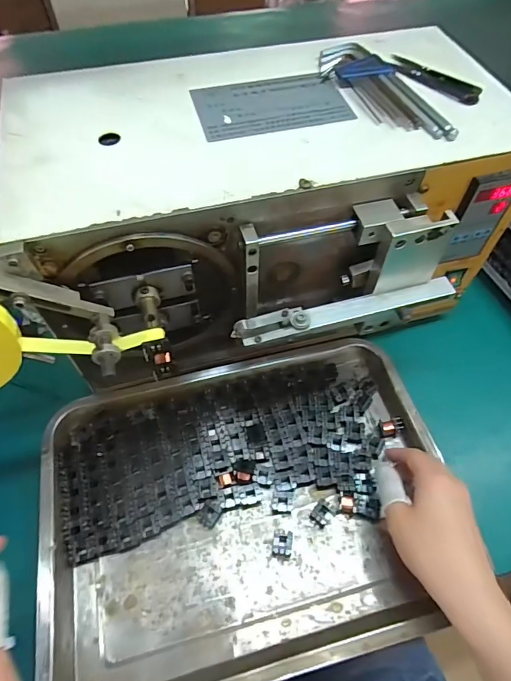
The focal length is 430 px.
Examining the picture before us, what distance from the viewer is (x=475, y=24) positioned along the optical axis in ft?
3.614

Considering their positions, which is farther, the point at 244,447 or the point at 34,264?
the point at 244,447

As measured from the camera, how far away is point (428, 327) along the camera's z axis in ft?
2.150

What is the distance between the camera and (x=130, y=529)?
398mm

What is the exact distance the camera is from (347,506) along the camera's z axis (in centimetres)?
41.4

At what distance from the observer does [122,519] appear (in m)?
0.402

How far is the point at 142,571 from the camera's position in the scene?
0.394m

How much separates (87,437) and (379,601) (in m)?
0.320

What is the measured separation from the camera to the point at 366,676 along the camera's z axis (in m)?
0.465

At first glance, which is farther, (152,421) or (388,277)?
(152,421)

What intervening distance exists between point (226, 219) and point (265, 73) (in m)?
0.183

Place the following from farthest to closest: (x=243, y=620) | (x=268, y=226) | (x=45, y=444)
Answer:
(x=45, y=444)
(x=243, y=620)
(x=268, y=226)

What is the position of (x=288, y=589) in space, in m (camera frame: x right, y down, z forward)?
(0.030, 0.225, 0.386)

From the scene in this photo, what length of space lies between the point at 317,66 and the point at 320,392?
324 mm

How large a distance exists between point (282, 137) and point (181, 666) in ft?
1.452

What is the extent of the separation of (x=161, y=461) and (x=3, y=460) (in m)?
0.168

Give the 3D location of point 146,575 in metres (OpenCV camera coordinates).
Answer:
(-0.100, 0.215, 0.392)

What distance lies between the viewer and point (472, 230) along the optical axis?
0.399 metres

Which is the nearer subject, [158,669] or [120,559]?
[158,669]

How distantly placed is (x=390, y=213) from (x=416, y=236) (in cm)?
2.7

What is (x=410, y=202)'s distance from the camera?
343 mm

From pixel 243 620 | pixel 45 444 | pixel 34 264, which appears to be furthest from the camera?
pixel 45 444

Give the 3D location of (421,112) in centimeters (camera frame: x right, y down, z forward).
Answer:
(13.8, -19.0, 35.6)
